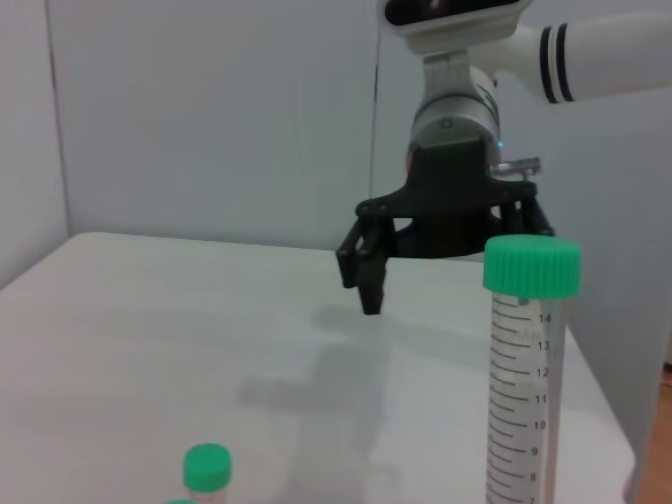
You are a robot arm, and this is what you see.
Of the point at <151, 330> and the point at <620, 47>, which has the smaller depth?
point at <620, 47>
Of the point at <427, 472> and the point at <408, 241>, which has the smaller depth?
point at <408, 241>
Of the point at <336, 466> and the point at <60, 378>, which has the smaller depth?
point at <336, 466>
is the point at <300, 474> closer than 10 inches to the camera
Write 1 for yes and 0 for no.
0
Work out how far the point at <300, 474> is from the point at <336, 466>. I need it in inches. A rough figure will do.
1
